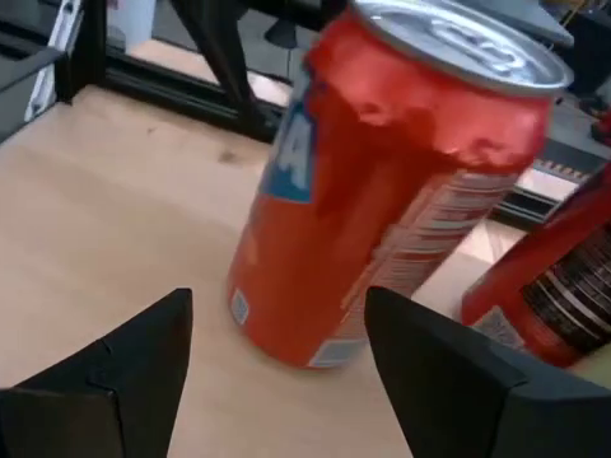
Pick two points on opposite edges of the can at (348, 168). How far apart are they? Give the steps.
Physical span: about 6.0 cm
Edges: (278, 130), (468, 234)
Span in the image = sqrt((468 - 278)^2 + (234 - 130)^2) = 217 px
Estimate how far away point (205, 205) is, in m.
0.216
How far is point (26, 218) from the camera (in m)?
0.182
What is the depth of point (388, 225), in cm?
10.8
